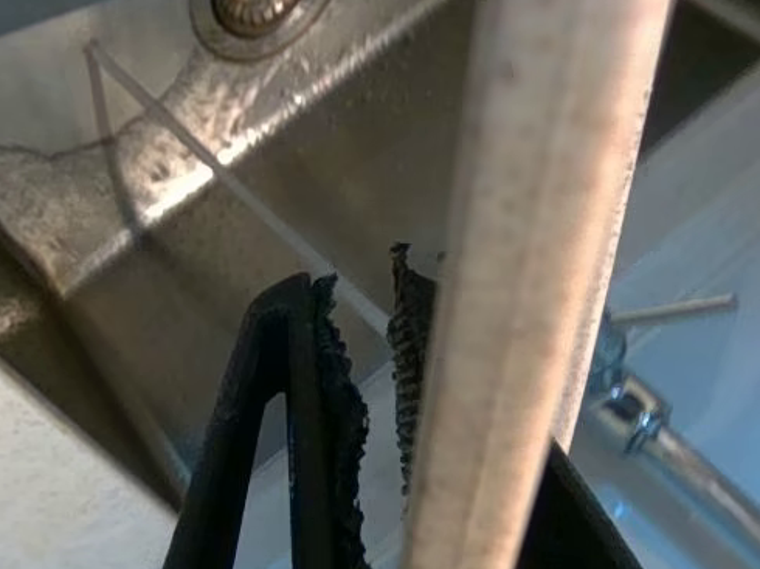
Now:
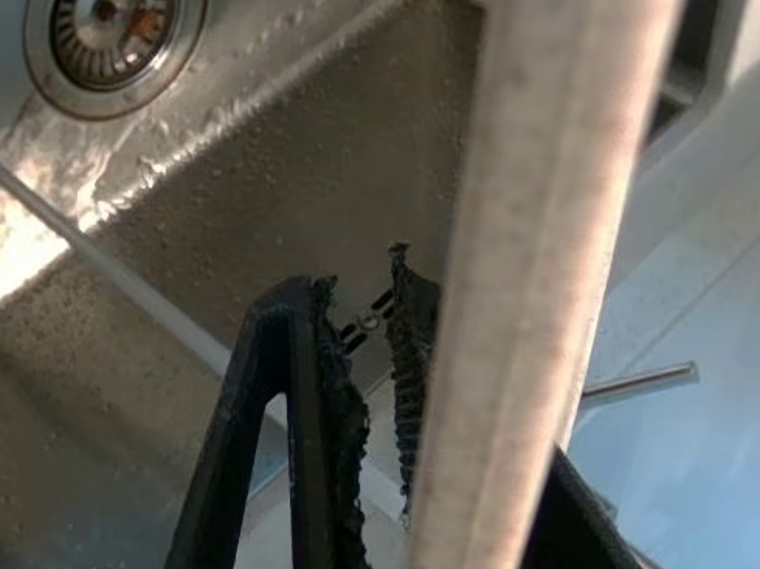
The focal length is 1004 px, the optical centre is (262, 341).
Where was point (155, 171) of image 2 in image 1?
[296, 101]
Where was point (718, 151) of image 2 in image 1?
out of view
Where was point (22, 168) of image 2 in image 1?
[184, 108]
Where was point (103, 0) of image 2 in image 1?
out of view
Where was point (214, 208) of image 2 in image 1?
[345, 135]
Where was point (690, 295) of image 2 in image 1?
out of view
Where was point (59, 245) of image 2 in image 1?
[215, 166]
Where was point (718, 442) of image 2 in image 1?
out of view
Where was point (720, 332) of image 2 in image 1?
out of view
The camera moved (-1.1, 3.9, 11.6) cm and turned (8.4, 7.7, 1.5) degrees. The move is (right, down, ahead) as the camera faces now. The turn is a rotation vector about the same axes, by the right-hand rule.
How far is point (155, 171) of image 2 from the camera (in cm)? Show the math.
Match in image 1: (296, 101)
Lens distortion: small
Without the rotation = (296, 101) rotated by (-8.4, -7.7, -1.5) degrees = (157, 253)
Disparity in y = 253 − 171 = 82 px
Pixels from centre = 253 − 341 = -88 px
Depth = (focal length × move down − pixels from centre × move ahead) ÷ disparity = (1004 × 3.9 − (-88) × 11.6) ÷ 82 = (3915.6 − (-1020.8)) ÷ 82 = 4936.4 ÷ 82 = 60.2 cm
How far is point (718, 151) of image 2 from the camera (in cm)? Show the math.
Match in image 1: out of view, so can't triangulate
Depth ≈ 61.8 cm
